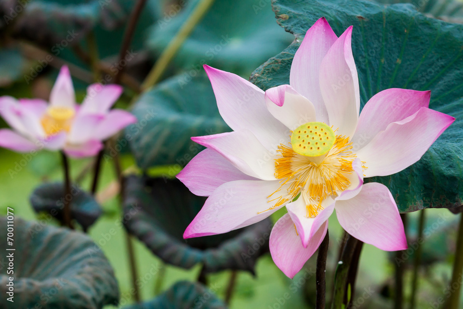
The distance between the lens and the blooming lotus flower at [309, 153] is 40.8 centimetres.
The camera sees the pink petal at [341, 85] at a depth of 41.0 centimetres.
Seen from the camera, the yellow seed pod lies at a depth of 41.2 centimetres.
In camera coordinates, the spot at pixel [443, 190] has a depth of 42.4 centimetres.
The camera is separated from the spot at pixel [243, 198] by 40.7 centimetres.
